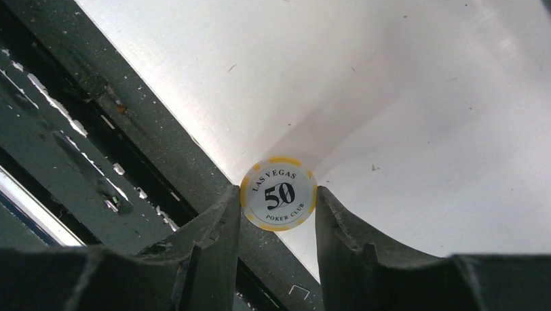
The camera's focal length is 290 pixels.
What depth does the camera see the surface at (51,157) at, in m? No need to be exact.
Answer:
Approximately 0.16 metres
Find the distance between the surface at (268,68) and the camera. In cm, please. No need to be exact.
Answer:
Approximately 15 centimetres
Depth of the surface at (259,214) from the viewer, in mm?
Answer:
Approximately 147 millimetres
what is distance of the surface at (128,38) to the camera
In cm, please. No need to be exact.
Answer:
Approximately 15 centimetres
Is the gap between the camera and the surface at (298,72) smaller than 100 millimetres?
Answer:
No
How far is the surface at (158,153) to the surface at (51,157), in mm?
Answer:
Approximately 54 millimetres
